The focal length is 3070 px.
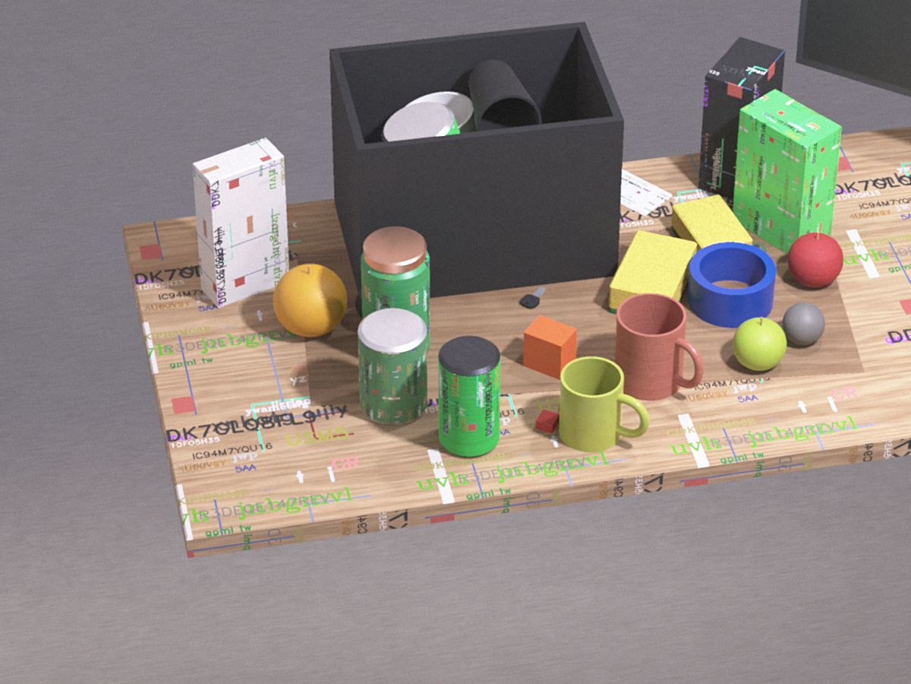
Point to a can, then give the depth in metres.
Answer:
(469,396), 3.242 metres

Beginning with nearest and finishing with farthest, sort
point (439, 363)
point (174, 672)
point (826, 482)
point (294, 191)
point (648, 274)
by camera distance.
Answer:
point (439, 363) → point (648, 274) → point (174, 672) → point (826, 482) → point (294, 191)

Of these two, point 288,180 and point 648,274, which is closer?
point 648,274

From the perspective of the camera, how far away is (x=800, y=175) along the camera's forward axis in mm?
3493

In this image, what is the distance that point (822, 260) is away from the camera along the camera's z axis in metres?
3.487

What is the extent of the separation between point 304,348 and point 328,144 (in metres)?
1.731

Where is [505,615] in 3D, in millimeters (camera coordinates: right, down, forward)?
(69, 381, 4281)

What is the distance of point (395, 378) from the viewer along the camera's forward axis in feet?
10.811

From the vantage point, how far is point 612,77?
5291 mm

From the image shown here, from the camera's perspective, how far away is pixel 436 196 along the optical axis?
3422mm

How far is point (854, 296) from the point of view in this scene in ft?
11.532

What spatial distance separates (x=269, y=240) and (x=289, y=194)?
5.113 feet

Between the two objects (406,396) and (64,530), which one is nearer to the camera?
(406,396)

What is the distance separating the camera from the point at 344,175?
3516mm

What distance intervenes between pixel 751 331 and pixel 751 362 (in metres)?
0.035

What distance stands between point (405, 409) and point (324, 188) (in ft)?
5.772

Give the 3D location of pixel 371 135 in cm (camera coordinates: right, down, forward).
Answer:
(-9.8, -24.1, 358.8)

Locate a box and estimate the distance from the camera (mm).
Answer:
(725, 102), 3576 mm

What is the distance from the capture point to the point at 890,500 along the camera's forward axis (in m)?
4.462
